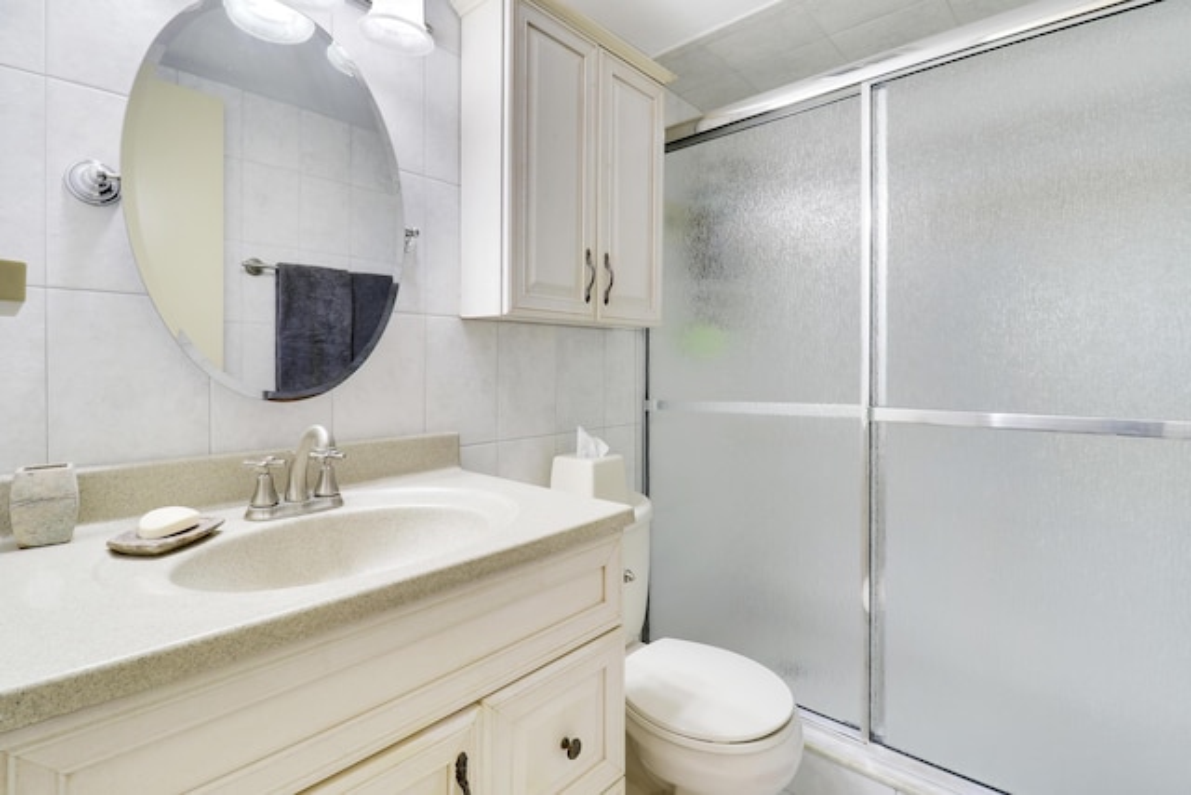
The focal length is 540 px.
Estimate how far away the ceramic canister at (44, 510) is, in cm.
72.5
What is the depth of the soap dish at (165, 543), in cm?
71.2
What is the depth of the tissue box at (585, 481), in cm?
147.9
